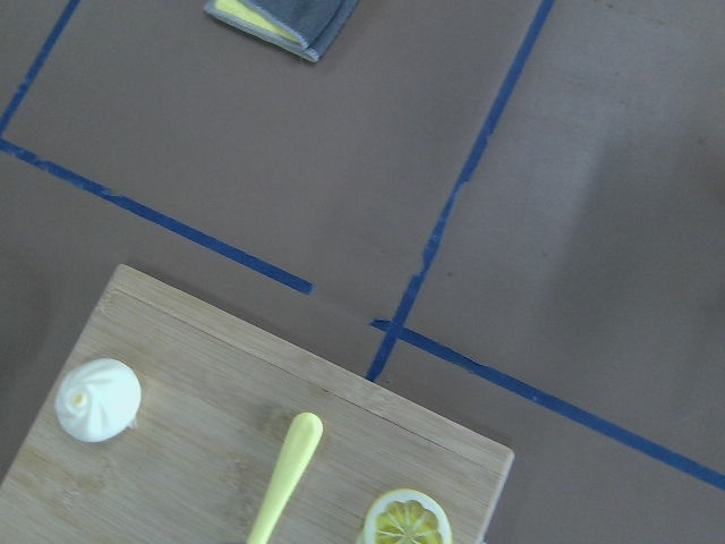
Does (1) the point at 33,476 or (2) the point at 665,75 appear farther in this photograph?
(2) the point at 665,75

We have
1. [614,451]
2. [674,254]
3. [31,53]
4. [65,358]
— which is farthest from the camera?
[31,53]

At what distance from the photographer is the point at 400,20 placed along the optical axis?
17.95 inches

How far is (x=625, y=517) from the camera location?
0.361 metres

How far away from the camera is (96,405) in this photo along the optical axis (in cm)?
36.3

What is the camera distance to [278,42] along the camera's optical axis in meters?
0.457

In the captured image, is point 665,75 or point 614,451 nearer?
point 614,451

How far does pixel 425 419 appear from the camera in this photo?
1.226 ft

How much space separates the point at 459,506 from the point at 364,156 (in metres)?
0.274

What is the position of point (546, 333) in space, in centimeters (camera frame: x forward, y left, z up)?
(39.1, -13.6, -4.7)

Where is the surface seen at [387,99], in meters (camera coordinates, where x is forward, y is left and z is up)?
(0.442, -0.020, 0.144)

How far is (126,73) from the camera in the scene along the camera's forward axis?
0.470m

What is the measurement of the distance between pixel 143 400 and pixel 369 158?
0.259 metres

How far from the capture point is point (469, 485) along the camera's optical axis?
14.22 inches

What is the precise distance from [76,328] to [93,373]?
7.4cm

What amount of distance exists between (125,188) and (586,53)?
404 millimetres

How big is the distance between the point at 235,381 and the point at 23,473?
0.564 ft

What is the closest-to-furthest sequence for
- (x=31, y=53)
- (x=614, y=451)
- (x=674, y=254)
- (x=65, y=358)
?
(x=614, y=451) → (x=674, y=254) → (x=65, y=358) → (x=31, y=53)

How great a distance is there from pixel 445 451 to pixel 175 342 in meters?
0.217

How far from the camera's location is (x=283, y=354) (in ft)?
1.289

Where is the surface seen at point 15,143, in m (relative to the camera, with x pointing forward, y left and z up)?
(0.466, 0.312, 0.113)

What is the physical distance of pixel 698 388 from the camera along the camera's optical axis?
374mm

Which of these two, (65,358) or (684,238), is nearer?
(684,238)
